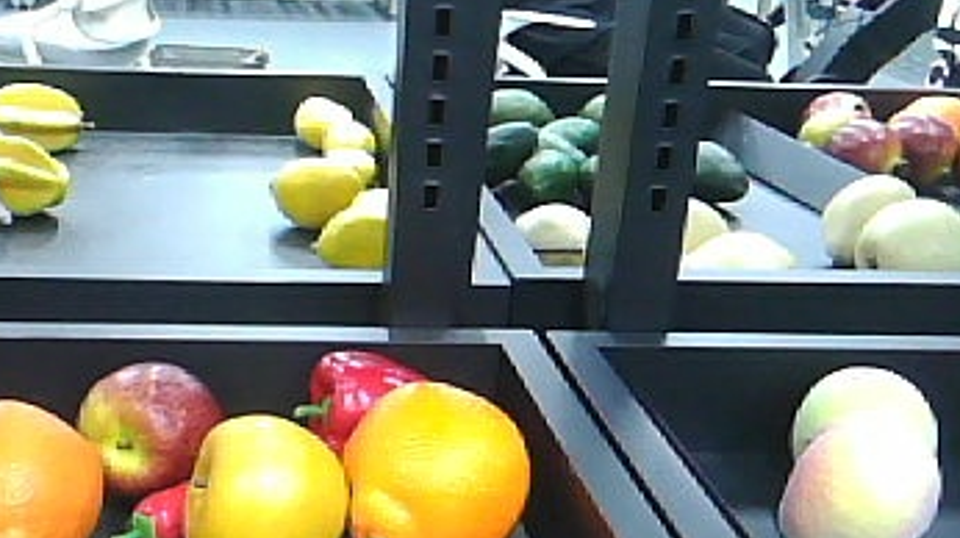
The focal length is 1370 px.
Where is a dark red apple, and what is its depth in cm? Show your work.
Location: (925, 137)
Endpoints: (919, 114), (936, 184)
Size in pixels = √((936 − 919)² + (184 − 114)²) = 72 px
Actual size ≈ 7.6 cm
Distance = focal length × actual size ÷ size in pixels = 1370 × 7.6 ÷ 72 = 144.6 cm
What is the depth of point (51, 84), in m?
1.533
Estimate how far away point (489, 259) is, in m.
0.961
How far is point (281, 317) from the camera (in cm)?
92.2
